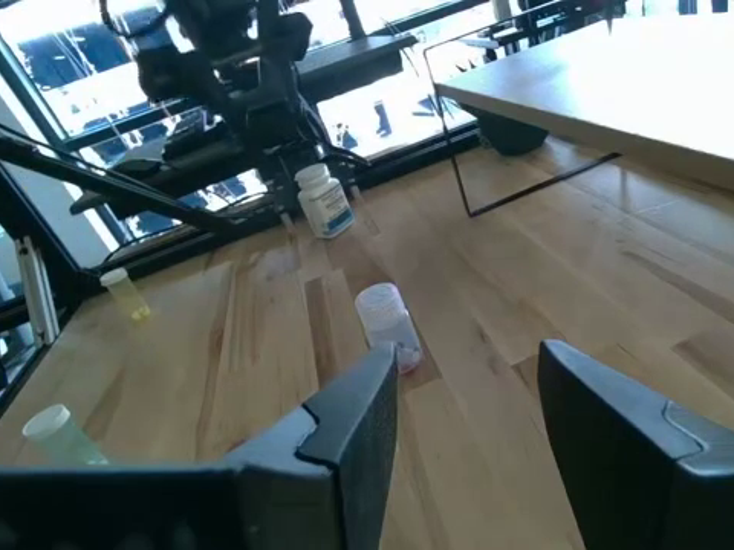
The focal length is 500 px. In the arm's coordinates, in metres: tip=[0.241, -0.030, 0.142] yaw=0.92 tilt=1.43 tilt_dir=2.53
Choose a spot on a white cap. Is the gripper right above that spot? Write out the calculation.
White cap: pixel (46, 422)
Spot straight below the gripper: below the image
Offset right in the image ≈ -0.306 m
Offset up in the image ≈ 0.151 m
Image right, in the arm's axes = (cos(yaw), sin(yaw)) = (cos(0.92), sin(0.92)) = (0.606, 0.796)
Image up, in the arm's axes = (-sin(yaw), cos(yaw)) = (-0.796, 0.606)
Move = offset right · image right + offset up · image up = -0.306 · (0.606, 0.796) + 0.151 · (-0.796, 0.606) = (-0.306, -0.152) m
New position = tip + move = (0.241, -0.030) + (-0.306, -0.152) = (-0.065, -0.182) m
Length of the move = √((-0.306)² + (-0.152)²) = 0.342 m
Lined up (within 0.02 m)? 0.342 ≥ 0.02, so no
